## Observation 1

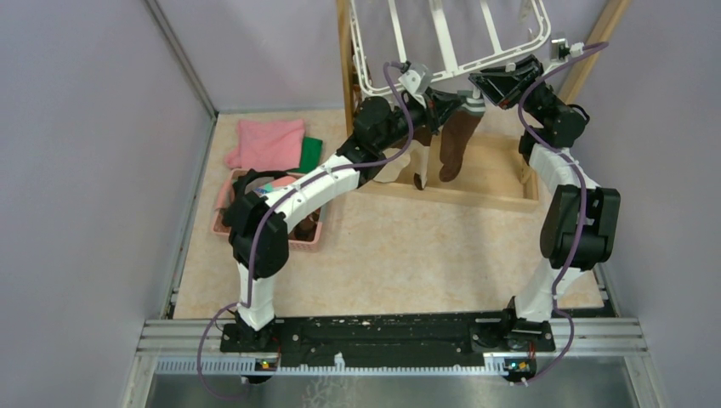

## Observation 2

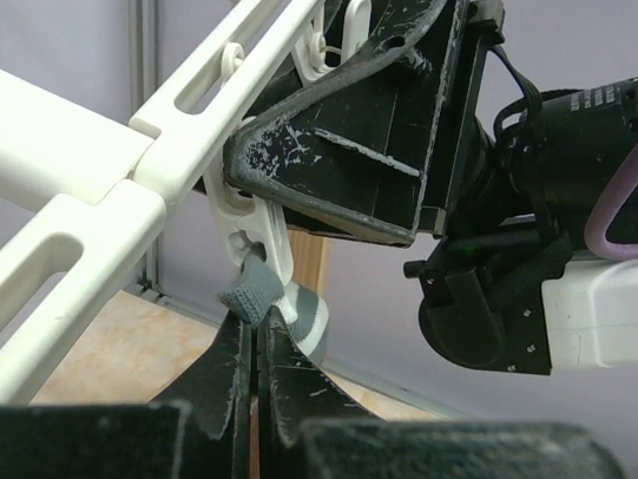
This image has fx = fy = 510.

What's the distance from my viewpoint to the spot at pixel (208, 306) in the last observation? about 0.762 m
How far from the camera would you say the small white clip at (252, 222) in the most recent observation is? about 0.151 m
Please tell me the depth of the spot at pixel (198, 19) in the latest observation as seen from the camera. about 0.591 m
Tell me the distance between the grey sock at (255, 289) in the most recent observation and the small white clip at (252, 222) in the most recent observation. about 0.025 m
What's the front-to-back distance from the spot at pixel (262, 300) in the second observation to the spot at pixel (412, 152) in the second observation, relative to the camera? about 0.052 m
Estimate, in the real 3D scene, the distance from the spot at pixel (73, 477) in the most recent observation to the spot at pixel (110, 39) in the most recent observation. about 0.644 m
